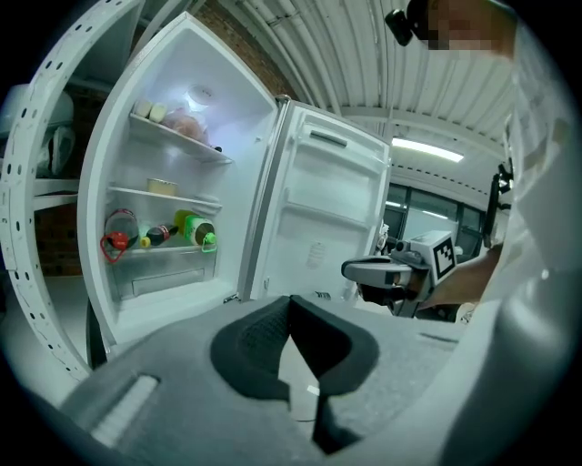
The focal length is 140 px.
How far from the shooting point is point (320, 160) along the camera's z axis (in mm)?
447

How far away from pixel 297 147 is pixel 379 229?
437 millimetres

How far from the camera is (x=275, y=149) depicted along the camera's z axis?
16.54 inches

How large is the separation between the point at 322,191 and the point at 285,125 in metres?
0.271

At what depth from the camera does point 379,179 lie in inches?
18.45

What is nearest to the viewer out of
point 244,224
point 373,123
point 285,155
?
point 285,155

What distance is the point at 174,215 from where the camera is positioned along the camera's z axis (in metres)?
0.543

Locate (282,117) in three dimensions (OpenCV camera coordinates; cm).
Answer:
(-3.3, -41.5, 41.7)

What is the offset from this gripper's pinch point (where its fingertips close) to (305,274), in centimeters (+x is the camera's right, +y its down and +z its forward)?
(4.3, 11.0, 39.3)

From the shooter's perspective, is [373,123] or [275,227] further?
[373,123]

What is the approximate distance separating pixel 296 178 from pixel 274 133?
0.193m

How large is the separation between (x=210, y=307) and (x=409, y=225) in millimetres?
4240

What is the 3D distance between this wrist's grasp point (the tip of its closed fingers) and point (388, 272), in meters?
0.132

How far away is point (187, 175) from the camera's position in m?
0.570

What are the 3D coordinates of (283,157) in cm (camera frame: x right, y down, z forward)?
(-2.7, -24.5, 42.5)

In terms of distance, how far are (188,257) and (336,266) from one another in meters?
0.560

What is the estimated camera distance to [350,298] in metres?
0.490

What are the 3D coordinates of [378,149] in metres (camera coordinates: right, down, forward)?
(0.356, -0.334, 0.458)

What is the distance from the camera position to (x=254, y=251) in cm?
45.7

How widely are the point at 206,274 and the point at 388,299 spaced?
599mm

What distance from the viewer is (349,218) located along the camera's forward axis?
0.482 meters

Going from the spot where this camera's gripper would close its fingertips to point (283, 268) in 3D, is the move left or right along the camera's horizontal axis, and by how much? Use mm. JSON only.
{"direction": "left", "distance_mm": 38}

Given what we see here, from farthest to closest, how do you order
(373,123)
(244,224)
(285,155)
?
(373,123) > (244,224) > (285,155)

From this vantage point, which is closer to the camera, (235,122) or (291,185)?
(291,185)

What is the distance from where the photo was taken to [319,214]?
0.473m

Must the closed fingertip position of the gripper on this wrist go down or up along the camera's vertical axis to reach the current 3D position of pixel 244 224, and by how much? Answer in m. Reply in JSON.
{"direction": "up", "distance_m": 0.079}
